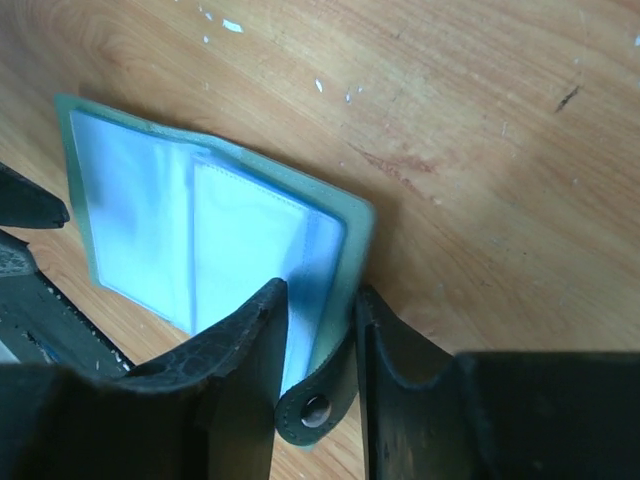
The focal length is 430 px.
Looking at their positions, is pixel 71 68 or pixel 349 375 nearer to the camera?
pixel 349 375

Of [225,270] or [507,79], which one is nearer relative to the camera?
[507,79]

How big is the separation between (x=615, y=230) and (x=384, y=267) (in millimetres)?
67

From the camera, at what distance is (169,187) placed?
0.178m

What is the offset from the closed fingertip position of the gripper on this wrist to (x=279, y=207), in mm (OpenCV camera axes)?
(-14, -29, 2)

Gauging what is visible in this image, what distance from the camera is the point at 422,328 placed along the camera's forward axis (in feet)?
0.472

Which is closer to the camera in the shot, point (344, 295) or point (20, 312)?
point (344, 295)

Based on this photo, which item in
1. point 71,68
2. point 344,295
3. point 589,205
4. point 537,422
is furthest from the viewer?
point 71,68

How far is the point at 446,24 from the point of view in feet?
0.353

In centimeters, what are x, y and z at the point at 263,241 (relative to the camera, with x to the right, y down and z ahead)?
(-2.1, 0.1, 16.1)

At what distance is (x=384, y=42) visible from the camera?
118mm

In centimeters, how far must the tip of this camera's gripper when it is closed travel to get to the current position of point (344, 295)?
0.9

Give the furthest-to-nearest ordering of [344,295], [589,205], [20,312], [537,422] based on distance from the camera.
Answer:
[20,312]
[344,295]
[589,205]
[537,422]

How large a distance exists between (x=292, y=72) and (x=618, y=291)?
113mm

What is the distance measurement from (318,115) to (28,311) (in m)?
0.303

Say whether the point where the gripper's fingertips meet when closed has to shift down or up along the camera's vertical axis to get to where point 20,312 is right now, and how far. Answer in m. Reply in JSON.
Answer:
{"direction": "down", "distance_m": 0.038}

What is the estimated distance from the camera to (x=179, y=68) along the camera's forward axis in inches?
6.38

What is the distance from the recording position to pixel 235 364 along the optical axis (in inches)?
3.06

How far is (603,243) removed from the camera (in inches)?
4.14

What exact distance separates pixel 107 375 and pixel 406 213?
256mm

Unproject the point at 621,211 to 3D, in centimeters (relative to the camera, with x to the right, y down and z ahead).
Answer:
(7.3, -0.7, 10.1)

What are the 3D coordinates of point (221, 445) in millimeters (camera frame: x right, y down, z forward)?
(-15, 32, 68)

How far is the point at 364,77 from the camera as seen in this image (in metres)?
0.124

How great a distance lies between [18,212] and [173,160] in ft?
0.259

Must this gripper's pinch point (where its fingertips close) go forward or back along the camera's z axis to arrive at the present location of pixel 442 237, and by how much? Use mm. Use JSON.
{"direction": "back", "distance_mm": 21}

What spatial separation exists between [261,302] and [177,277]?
0.303ft

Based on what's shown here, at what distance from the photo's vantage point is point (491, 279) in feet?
0.409
